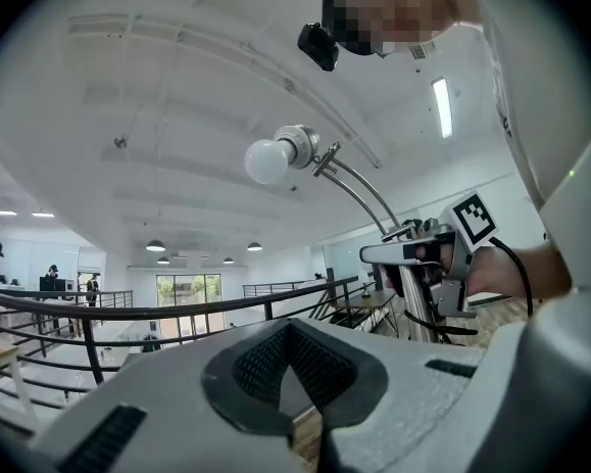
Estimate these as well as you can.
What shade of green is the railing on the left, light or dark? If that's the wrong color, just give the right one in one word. Black
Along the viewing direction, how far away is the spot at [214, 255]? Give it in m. 6.78 m
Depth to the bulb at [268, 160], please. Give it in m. 0.17 m
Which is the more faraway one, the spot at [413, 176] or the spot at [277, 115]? The spot at [413, 176]
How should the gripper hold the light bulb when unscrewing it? Grip it gently around the glass and twist it counterclockwise without squeezing hard.
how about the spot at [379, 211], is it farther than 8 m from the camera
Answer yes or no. No
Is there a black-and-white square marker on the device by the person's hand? Yes, there's one on the white block attached to it.
